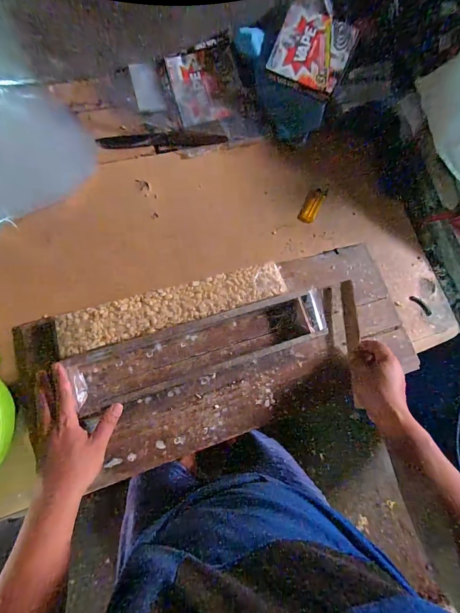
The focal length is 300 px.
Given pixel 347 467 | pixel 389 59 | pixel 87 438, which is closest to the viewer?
pixel 87 438

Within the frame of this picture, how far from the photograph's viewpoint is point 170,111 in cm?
60.2

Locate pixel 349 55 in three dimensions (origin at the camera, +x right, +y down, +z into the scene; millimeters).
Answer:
(223, -468, 563)

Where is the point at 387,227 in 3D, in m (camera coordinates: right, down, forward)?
(0.329, -0.166, 0.633)

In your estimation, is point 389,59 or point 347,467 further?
point 389,59

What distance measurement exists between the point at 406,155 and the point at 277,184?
264mm

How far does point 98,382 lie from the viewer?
0.48m

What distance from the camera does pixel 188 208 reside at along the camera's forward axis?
58.9cm

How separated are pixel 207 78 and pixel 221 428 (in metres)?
0.67

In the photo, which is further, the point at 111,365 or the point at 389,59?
the point at 389,59

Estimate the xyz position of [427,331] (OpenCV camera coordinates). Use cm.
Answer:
(38.8, 5.0, 59.3)

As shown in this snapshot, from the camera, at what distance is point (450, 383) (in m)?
0.77

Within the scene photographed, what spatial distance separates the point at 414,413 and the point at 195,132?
35.63 inches

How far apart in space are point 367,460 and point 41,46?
0.90m

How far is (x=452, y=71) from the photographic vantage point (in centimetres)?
55.5

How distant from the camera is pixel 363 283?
58.8 cm

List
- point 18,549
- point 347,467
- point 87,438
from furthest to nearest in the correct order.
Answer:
point 347,467 > point 87,438 > point 18,549

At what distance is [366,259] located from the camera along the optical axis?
0.60 meters

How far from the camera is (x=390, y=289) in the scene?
0.60 m

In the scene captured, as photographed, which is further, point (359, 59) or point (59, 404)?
point (359, 59)

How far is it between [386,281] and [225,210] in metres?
0.35

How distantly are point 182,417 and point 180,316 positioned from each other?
162 mm

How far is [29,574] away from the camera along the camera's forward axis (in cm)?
31.7
